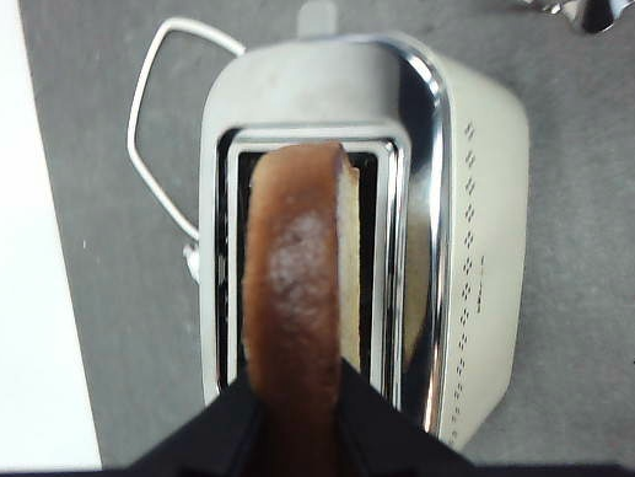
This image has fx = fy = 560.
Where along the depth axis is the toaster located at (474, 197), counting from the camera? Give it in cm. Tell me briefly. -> I'd say 29.1 cm.
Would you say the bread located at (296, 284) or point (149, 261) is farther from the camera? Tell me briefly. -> Point (149, 261), by depth.
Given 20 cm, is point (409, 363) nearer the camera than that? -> no
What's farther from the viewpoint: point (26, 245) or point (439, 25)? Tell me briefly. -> Point (26, 245) is the farther one.
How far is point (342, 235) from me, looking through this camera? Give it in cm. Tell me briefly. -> The depth is 10.5 cm.
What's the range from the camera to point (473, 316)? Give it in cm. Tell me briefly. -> 30.8 cm, roughly.
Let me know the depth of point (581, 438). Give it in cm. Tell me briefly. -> That's 41.4 cm.
